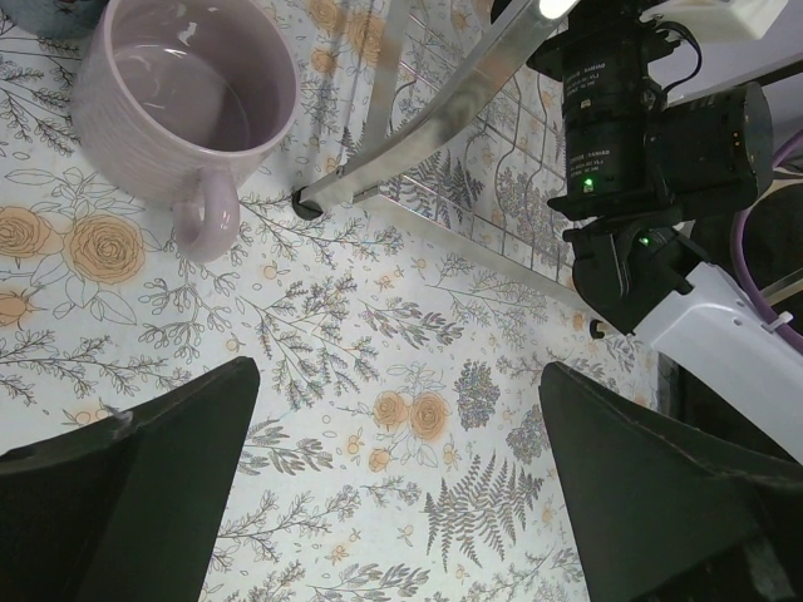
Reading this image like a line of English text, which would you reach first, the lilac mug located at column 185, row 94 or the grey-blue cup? the grey-blue cup
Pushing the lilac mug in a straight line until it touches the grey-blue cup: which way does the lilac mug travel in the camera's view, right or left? left
